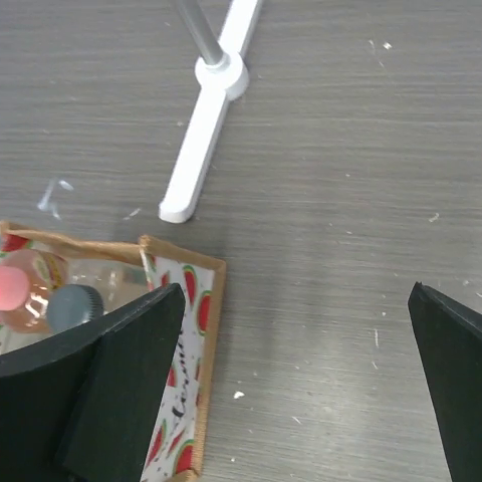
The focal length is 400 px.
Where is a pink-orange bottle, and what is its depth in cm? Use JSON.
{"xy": [21, 283], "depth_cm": 26.6}
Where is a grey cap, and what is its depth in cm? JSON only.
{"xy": [75, 305], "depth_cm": 25.8}
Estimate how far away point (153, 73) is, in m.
0.500
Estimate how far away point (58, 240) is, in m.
0.303
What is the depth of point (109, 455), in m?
0.096
